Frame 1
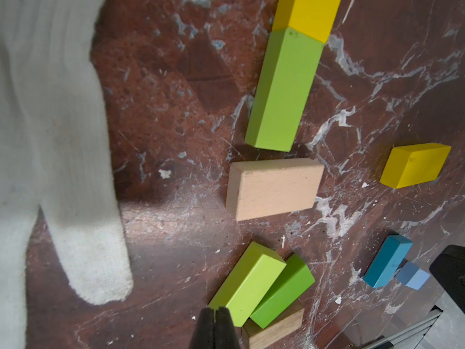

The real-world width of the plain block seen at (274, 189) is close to three centimetres.
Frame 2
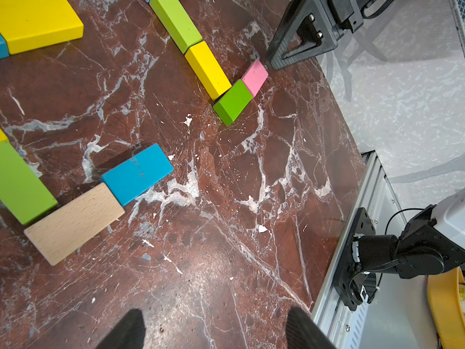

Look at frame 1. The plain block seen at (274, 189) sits thirteen centimetres from the camera.
